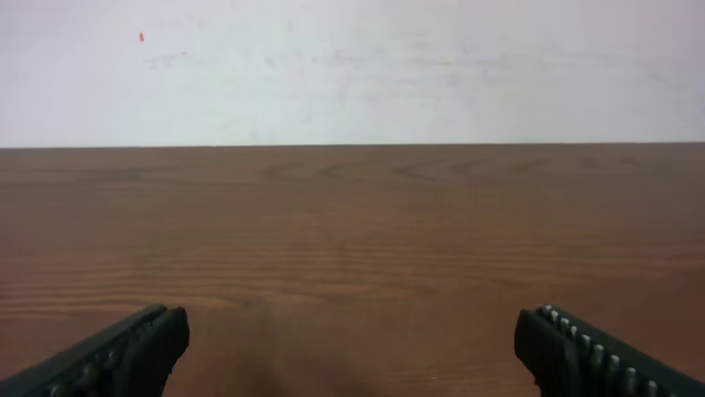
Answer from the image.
From the camera's point of view, which is nearer: the spot at pixel (649, 139) or the spot at pixel (112, 282)? The spot at pixel (112, 282)
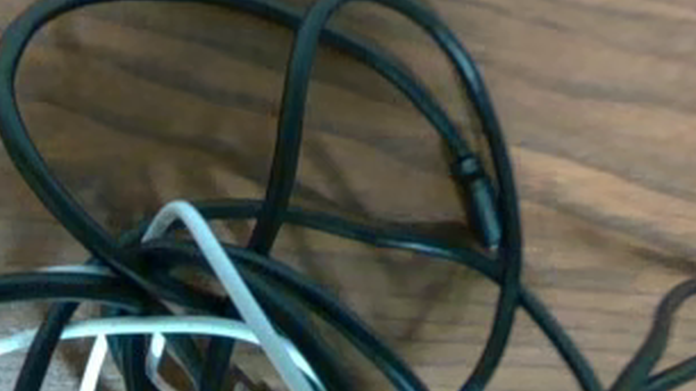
From the camera's point of view, which is nearer: the spot at pixel (355, 360) or the spot at pixel (608, 289)? The spot at pixel (355, 360)
